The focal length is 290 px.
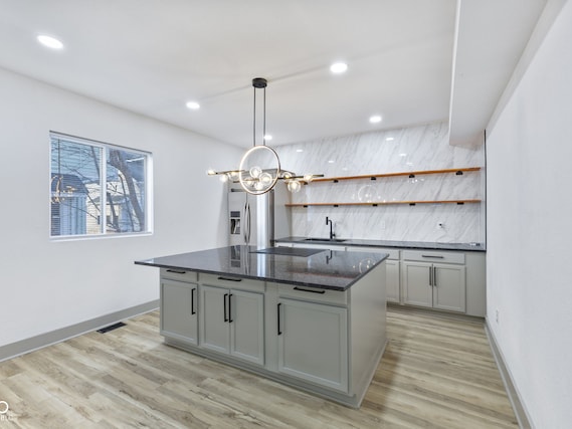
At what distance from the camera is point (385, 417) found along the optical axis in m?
1.88

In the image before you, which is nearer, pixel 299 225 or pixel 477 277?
pixel 477 277

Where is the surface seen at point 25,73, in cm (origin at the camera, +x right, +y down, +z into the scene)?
(-252, -136, 279)

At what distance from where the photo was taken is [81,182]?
3435 millimetres

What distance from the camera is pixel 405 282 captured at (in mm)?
3862

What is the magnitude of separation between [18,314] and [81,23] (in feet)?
8.86

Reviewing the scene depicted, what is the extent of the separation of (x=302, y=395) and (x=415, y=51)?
2872 millimetres

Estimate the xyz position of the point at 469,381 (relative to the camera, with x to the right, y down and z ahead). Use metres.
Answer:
(1.46, 1.33, 2.26)

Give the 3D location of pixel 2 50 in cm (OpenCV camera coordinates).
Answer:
(-236, -136, 240)

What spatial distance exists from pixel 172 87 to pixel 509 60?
3.00 m

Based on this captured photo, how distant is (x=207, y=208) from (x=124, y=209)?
1.36m

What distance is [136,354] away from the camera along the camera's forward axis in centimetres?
276

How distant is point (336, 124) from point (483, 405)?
3593 millimetres

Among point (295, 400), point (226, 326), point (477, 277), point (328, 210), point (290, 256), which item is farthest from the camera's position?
point (328, 210)

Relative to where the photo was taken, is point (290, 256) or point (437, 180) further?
point (437, 180)

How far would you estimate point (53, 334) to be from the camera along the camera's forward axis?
119 inches

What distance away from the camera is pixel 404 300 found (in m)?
3.88

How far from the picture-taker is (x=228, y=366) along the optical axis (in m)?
2.53

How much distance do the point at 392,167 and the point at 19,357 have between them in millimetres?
5035

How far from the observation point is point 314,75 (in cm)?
280

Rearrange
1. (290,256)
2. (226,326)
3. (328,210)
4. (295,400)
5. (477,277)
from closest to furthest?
1. (295,400)
2. (226,326)
3. (290,256)
4. (477,277)
5. (328,210)

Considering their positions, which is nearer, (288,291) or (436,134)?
(288,291)

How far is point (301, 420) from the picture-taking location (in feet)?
6.10
